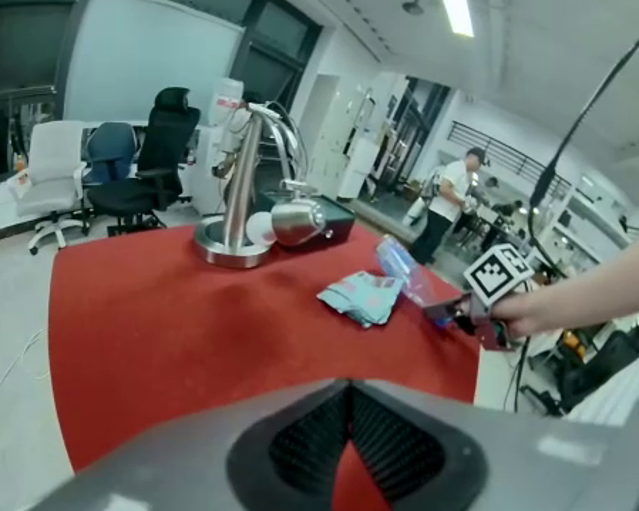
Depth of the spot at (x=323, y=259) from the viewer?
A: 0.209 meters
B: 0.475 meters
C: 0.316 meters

B

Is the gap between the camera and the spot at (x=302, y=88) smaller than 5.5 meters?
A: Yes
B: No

A

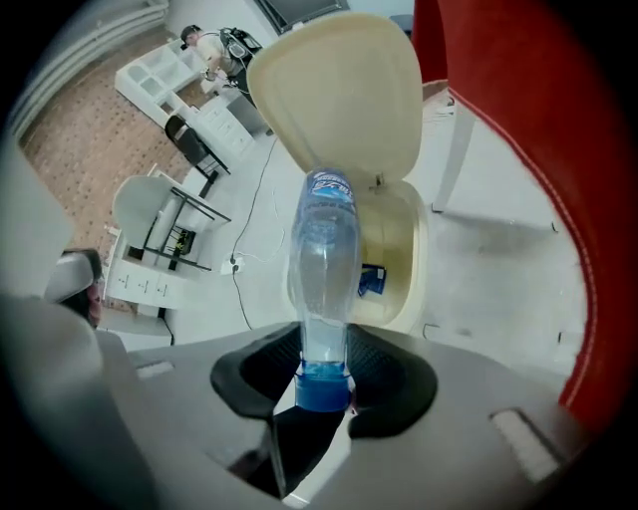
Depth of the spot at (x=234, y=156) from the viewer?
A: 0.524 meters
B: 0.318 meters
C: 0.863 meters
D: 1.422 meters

D

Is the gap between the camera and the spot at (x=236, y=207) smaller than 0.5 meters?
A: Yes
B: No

B

